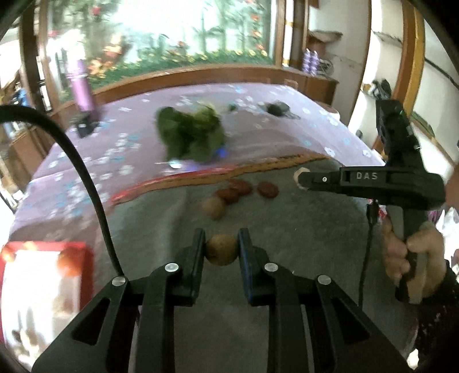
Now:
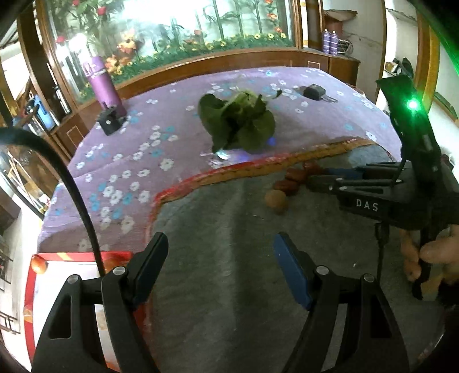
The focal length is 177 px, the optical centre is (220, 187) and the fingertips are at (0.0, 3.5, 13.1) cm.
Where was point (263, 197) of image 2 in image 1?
[203, 204]
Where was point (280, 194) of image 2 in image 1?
[219, 202]
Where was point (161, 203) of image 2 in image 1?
[114, 204]
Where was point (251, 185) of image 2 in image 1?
[194, 193]
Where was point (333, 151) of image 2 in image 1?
[282, 164]
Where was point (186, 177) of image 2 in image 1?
[140, 182]
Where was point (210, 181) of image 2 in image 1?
[157, 187]
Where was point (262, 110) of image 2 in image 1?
[214, 125]
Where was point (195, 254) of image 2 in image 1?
[137, 251]
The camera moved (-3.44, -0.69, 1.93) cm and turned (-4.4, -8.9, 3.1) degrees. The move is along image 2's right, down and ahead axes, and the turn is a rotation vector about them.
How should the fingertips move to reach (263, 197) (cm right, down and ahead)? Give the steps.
Same point in image 1: (203, 204)
Lens distortion: small
Without the rotation = (203, 204) rotated by (4.4, 8.9, -3.1) degrees = (231, 190)
Shift in x = 231 − 263 = -32 px
Pixels from centre = 231 − 220 = 11 px
Depth = (focal length × move right − pixels from centre × move ahead) ÷ shift = (177 × (-3.44) − 11 × 1.93) ÷ (-32) = (-608.88 − 21.23) ÷ (-32) = -630.11 ÷ (-32) = 19.7 cm
Right of the camera = (x − centre x) × depth ÷ focal length = (263 − 220) × 19.7 ÷ 177 = 4.8 cm
Down from the camera = (y − centre y) × depth ÷ focal length = (197 − 187) × 19.7 ÷ 177 = 1.1 cm
From the fingertips = (right, down, depth) − fingertips = (4.8, 1.1, 19.7) − (0.0, 3.5, 13.1) = (4.8, -2.4, 6.6) cm
Would the fingertips close on that exact spot? no
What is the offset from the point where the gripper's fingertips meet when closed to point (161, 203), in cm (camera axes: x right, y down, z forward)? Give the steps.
Same point in image 1: (114, 204)
Lens distortion: too large to triangulate
Depth by eye ≈ 21.1 cm
Right of the camera ≈ -7.3 cm
Down from the camera ≈ 2.0 cm
From the fingertips = (right, down, depth) − fingertips = (-7.3, 2.0, 21.1) − (0.0, 3.5, 13.1) = (-7.3, -1.5, 8.0) cm
Would the fingertips close on that exact spot? no
